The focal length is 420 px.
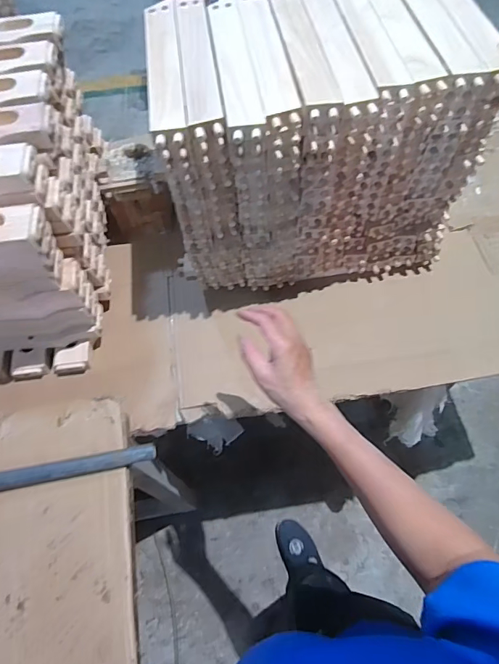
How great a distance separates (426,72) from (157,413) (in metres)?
0.61

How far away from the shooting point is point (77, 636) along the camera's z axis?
1.508 feet

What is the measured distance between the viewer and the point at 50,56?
0.61 m

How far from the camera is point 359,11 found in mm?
589

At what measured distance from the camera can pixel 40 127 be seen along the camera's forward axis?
54.0 cm

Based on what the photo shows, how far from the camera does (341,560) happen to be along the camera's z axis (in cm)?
118.8

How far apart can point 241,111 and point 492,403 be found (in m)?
1.27

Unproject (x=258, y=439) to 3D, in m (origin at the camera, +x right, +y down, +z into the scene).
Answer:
(0.027, 0.338, 1.285)

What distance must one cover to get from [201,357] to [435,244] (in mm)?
469

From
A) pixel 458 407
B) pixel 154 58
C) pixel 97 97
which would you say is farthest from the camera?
pixel 97 97

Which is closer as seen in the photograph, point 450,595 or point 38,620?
point 450,595

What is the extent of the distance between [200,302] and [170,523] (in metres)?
0.76

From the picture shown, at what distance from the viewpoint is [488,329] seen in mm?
761

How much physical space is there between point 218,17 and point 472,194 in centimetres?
60.1

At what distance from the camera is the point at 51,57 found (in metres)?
0.62

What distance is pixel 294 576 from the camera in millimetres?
1137

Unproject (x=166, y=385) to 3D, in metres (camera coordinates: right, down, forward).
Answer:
(-0.145, 0.094, 0.722)

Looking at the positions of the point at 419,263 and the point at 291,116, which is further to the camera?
the point at 419,263

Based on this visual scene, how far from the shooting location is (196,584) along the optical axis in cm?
115.4

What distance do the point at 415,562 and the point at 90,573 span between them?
0.37 metres

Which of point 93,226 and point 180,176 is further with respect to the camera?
point 93,226

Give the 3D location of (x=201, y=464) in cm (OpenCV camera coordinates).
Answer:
(-15.5, 42.5, 131.2)

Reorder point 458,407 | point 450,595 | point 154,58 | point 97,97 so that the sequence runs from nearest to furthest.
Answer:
point 450,595, point 154,58, point 458,407, point 97,97
